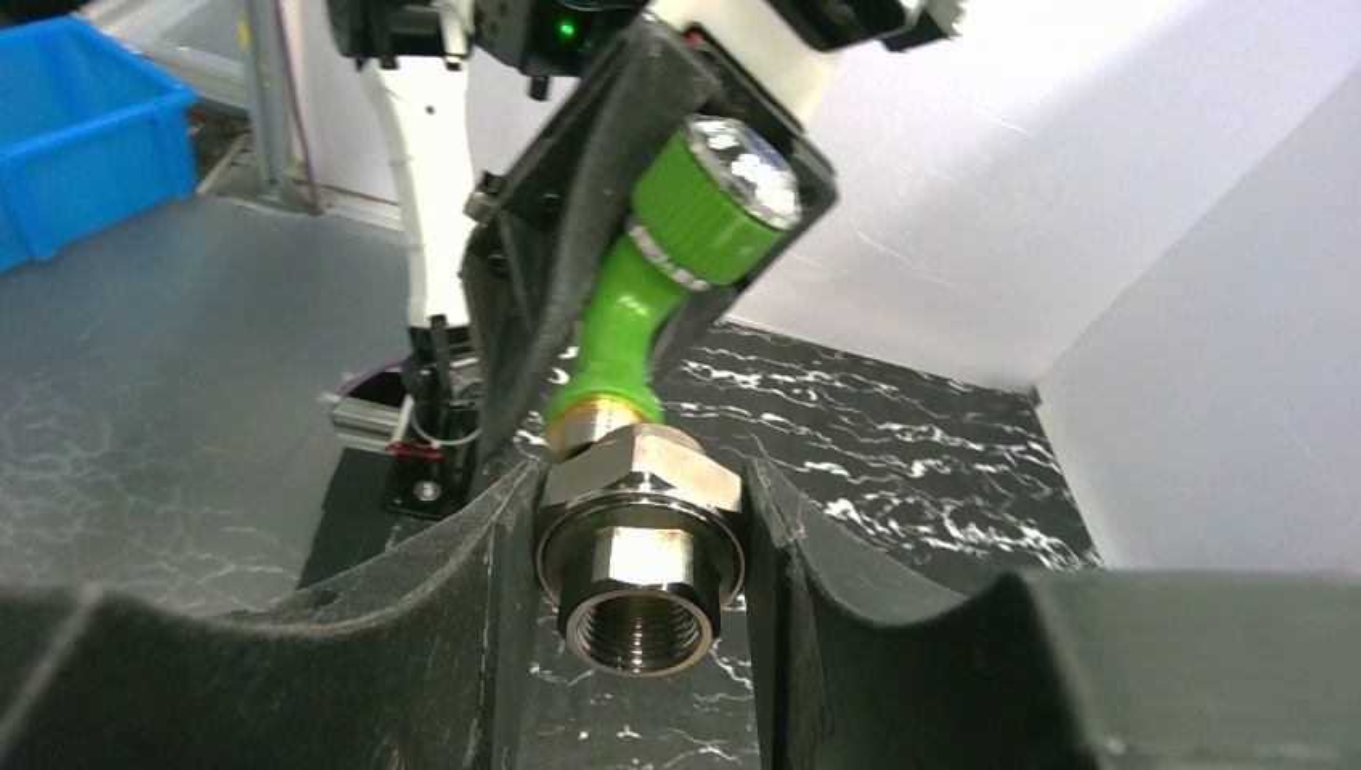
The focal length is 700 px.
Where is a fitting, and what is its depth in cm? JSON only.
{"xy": [639, 533], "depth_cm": 11.6}
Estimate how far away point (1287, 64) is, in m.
0.687
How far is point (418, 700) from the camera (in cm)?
7.2
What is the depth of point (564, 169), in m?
0.207
